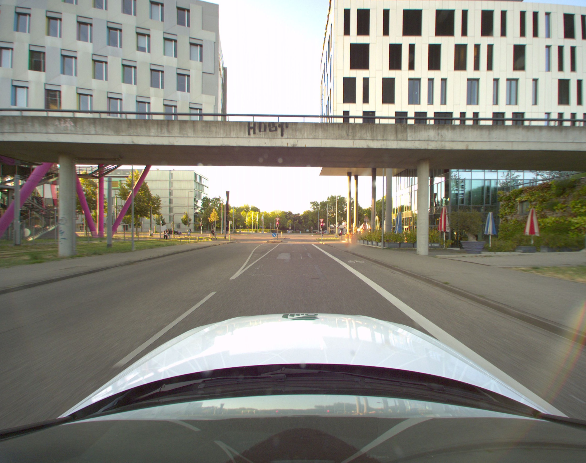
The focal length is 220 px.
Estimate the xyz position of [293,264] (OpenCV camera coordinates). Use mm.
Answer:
(-167, 1567, 10142)

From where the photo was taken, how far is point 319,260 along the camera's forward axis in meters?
11.3

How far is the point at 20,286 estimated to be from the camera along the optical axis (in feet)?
20.7

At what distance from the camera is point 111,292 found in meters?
5.70

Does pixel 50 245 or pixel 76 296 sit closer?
pixel 76 296

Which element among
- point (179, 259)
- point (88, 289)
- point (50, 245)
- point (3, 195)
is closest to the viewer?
point (88, 289)

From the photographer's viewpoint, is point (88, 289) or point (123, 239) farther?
point (123, 239)

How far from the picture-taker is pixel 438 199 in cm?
2472

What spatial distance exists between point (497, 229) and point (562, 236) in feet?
29.5

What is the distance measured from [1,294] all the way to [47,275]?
7.79ft

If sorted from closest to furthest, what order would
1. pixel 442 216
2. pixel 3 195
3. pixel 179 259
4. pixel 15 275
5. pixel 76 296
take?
pixel 76 296, pixel 15 275, pixel 179 259, pixel 442 216, pixel 3 195

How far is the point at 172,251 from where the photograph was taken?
1706cm

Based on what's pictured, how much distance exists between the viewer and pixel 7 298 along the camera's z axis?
543 cm

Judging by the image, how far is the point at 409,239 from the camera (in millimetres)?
17665

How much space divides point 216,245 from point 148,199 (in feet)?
100

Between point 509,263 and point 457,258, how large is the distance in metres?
1.96

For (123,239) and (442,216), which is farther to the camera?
(123,239)

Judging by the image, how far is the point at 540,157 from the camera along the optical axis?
12.2m

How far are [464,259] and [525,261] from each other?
1.99m

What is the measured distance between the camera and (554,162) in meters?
13.1

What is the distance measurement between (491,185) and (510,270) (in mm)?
21085

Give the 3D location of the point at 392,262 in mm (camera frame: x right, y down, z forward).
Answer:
(4166, 1388, 9587)

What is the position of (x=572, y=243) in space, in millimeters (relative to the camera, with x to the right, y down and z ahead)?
(18076, 886, 14389)
